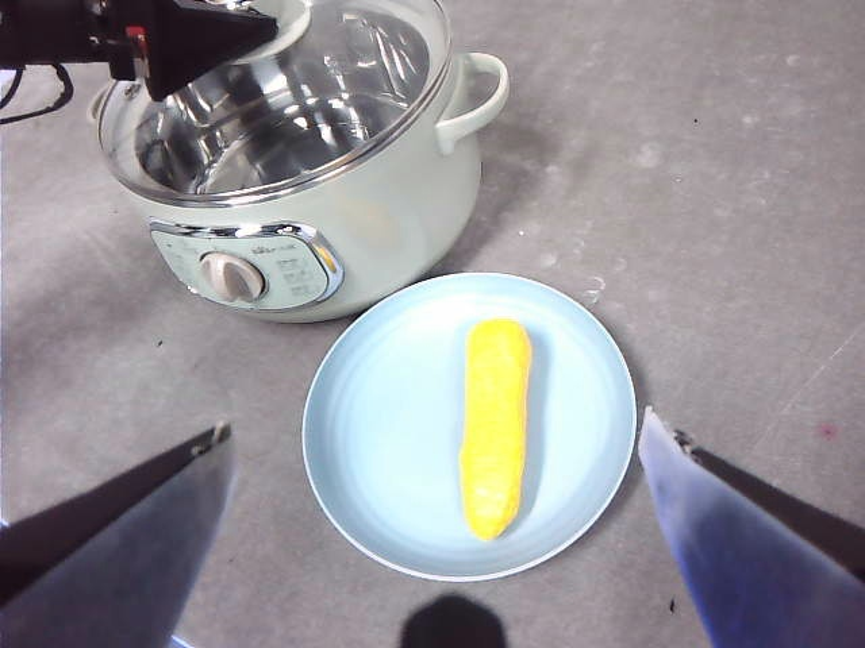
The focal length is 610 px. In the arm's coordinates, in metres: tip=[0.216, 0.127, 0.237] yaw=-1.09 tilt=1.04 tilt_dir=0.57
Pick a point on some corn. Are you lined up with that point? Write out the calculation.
Corn: pixel (495, 425)
Spot straight below the gripper: (506, 645)
Offset right in the picture ≈ 0.002 m
Offset up in the picture ≈ 0.101 m
Picture right, in the arm's axes = (cos(yaw), sin(yaw)) = (cos(-1.09), sin(-1.09)) = (0.462, -0.887)
Picture up, in the arm's axes = (-sin(yaw), cos(yaw)) = (0.887, 0.462)
Move = offset right × picture right + offset up × picture up = 0.002 × (0.462, -0.887) + 0.101 × (0.887, 0.462) = (0.091, 0.045) m
New position = tip + move = (0.216, 0.127) + (0.091, 0.045) = (0.307, 0.172) m
Distance to move = √(0.091² + 0.045²) = 0.102 m
Lined up (within 0.02 m)? 0.102 ≥ 0.02, so no
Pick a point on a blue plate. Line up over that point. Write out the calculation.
Blue plate: pixel (364, 444)
Spot straight below the gripper: (506, 645)
Offset right in the picture ≈ -0.081 m
Offset up in the picture ≈ 0.111 m
Picture right, in the arm's axes = (cos(yaw), sin(yaw)) = (cos(-1.09), sin(-1.09)) = (0.462, -0.887)
Picture up, in the arm's axes = (-sin(yaw), cos(yaw)) = (0.887, 0.462)
Move = offset right × picture right + offset up × picture up = -0.081 × (0.462, -0.887) + 0.111 × (0.887, 0.462) = (0.061, 0.123) m
New position = tip + move = (0.216, 0.127) + (0.061, 0.123) = (0.277, 0.250) m
Distance to move = √(0.061² + 0.123²) = 0.137 m
Lined up to begin with (within 0.02 m)? 0.137 ≥ 0.02, so no
